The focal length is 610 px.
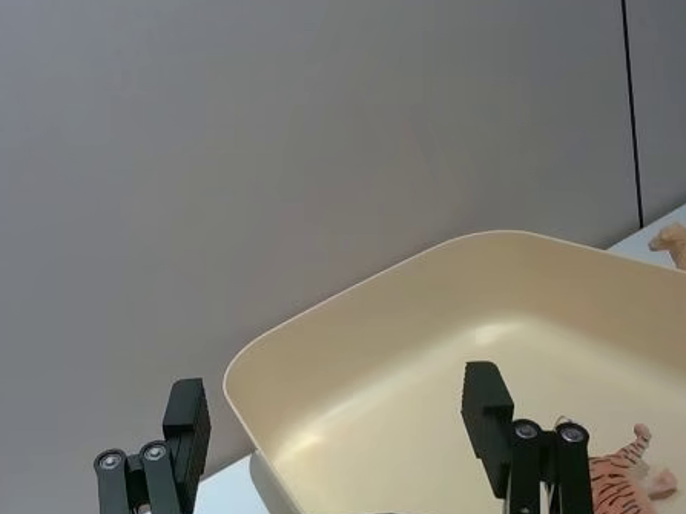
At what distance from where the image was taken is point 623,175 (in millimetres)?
554

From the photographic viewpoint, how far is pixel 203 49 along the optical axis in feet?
1.093

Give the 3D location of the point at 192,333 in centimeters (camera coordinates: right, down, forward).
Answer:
(-9.4, 4.8, 37.0)

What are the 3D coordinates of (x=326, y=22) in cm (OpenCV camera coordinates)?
(-1.1, -14.1, 36.9)

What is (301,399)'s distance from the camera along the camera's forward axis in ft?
1.288

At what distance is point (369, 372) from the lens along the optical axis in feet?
1.374

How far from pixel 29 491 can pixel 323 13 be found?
1.093 ft

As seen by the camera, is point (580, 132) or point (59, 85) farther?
point (580, 132)

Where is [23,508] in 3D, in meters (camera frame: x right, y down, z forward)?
(-0.188, 0.148, 0.337)

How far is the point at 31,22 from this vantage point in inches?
11.22

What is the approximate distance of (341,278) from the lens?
41.9cm

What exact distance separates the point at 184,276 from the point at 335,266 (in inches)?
4.18

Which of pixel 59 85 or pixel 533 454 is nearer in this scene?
pixel 533 454

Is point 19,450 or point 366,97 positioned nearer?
point 19,450

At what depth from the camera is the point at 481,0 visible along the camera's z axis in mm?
428

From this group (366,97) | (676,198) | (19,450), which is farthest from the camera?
(676,198)

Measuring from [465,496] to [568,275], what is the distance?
167 mm

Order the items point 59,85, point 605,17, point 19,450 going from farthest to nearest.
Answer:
1. point 605,17
2. point 19,450
3. point 59,85

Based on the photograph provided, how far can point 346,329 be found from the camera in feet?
1.330

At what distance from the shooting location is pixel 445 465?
34.5 cm

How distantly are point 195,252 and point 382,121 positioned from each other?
152 mm

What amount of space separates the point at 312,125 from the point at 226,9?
0.276 feet

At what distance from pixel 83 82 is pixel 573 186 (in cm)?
39.4
